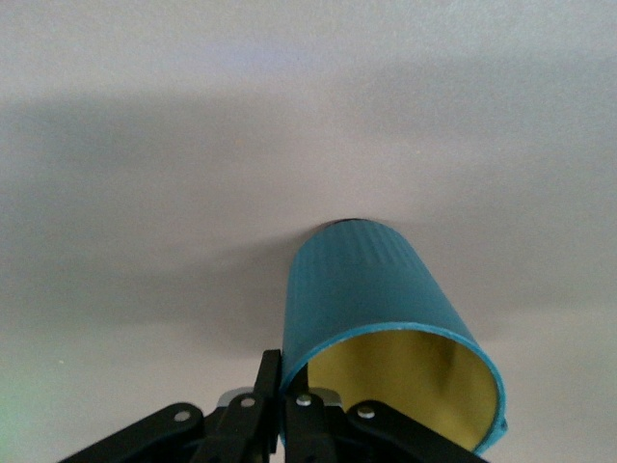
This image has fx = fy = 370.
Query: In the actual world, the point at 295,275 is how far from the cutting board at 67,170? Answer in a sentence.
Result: I can't tell, because I don't see any cutting board.
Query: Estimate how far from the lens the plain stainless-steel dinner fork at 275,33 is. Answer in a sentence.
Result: I don't see the plain stainless-steel dinner fork anywhere in the frame.
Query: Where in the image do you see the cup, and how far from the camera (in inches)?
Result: 381,318, 4.7 inches
